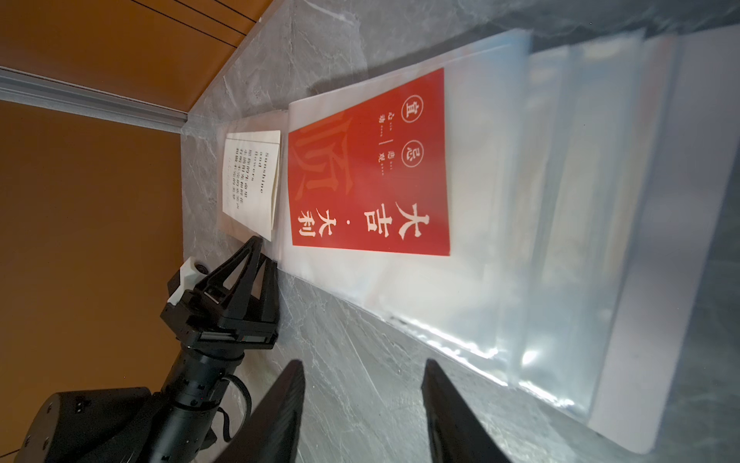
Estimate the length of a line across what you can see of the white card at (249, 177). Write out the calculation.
Physical size ≈ 10.7 cm
Edge pixels: (245, 225), (253, 132)
Apparent size = √((253 − 245)² + (225 − 132)²) = 93 px
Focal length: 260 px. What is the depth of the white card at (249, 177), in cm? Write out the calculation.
Depth = focal length × physical size ÷ apparent size = 260 × 10.7 ÷ 93 = 29.9 cm
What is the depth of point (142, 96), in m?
0.562
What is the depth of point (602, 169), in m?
0.104
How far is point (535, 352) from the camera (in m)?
0.117
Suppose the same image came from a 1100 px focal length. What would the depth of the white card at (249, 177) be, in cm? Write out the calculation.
Depth = focal length × physical size ÷ apparent size = 1100 × 10.7 ÷ 93 = 126.6 cm
